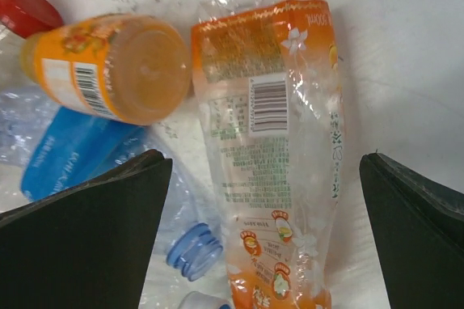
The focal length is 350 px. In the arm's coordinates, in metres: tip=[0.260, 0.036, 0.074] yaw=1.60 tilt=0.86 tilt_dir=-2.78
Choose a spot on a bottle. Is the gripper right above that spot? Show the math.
Bottle: pixel (107, 64)
Where the gripper would land: (284, 146)
Gap right in the picture ≈ -0.085 m
Gap up in the picture ≈ 0.040 m
Picture right, in the arm's axes = (cos(yaw), sin(yaw)) = (cos(1.60), sin(1.60)) = (-0.029, 1.000)
Picture up, in the arm's axes = (-sin(yaw), cos(yaw)) = (-1.000, -0.029)
Move = gap right * picture right + gap up * picture up = -0.085 * (-0.029, 1.000) + 0.040 * (-1.000, -0.029) = (-0.038, -0.086) m
Goal = tip + move = (0.260, 0.036) + (-0.038, -0.086) = (0.222, -0.050) m
Distance to move = sqrt((-0.038)^2 + (-0.086)^2) = 0.094 m
Lined up (within 0.02 m)? 0.094 >= 0.02, so no
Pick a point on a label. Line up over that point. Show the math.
Label: pixel (72, 48)
Where the gripper would land: (284, 146)
Gap right in the picture ≈ -0.114 m
Gap up in the picture ≈ 0.050 m
Picture right, in the arm's axes = (cos(yaw), sin(yaw)) = (cos(1.60), sin(1.60)) = (-0.029, 1.000)
Picture up, in the arm's axes = (-sin(yaw), cos(yaw)) = (-1.000, -0.029)
Move = gap right * picture right + gap up * picture up = -0.114 * (-0.029, 1.000) + 0.050 * (-1.000, -0.029) = (-0.047, -0.115) m
Goal = tip + move = (0.260, 0.036) + (-0.047, -0.115) = (0.213, -0.079) m
Distance to move = sqrt((-0.047)^2 + (-0.115)^2) = 0.124 m
Lined up to begin with (within 0.02 m)? 0.124 >= 0.02, so no
